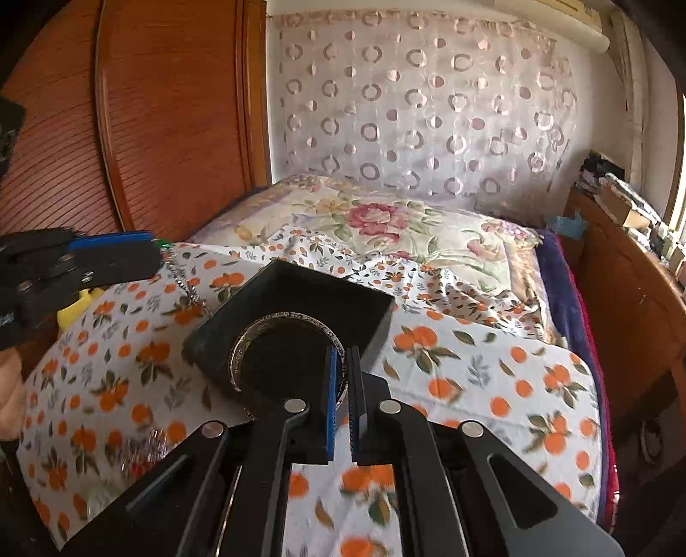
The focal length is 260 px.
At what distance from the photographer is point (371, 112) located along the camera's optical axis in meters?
1.607

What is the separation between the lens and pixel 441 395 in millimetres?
204

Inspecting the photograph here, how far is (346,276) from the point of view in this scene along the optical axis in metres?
0.727

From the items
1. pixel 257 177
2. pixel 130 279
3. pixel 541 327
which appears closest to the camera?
pixel 130 279

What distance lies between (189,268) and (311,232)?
2.176ft

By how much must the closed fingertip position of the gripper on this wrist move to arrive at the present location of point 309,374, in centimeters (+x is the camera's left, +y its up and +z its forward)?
(2.3, -2.3, 4.8)

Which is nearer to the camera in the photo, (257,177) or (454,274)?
(454,274)

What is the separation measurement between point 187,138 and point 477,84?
1.757 m

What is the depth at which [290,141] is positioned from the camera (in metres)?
1.950

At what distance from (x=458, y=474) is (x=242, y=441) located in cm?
6.5

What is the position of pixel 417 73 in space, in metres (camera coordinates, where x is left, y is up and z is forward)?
(-0.522, 1.480, 1.306)

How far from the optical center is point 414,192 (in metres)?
1.894

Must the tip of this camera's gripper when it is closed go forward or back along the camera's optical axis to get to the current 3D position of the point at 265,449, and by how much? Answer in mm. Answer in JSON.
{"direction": "back", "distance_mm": 70}

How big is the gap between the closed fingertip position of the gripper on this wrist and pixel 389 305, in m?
0.098

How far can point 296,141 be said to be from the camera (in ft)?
6.338

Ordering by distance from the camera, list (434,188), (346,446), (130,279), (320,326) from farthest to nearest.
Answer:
(434,188)
(346,446)
(320,326)
(130,279)

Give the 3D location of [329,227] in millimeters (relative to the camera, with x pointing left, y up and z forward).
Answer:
(48, 241, 1006)

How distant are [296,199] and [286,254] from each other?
566 millimetres

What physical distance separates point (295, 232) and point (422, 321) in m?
0.775

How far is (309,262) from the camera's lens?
716 millimetres

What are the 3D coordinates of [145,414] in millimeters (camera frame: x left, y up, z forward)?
(182, -116, 174)

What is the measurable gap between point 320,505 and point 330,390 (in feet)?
0.411

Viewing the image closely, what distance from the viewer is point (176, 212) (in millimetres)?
874

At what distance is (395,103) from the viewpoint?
1507mm

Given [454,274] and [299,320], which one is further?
[454,274]

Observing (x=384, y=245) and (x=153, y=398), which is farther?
(x=384, y=245)

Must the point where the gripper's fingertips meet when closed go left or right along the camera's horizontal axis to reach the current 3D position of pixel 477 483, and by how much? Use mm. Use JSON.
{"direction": "right", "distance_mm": 33}
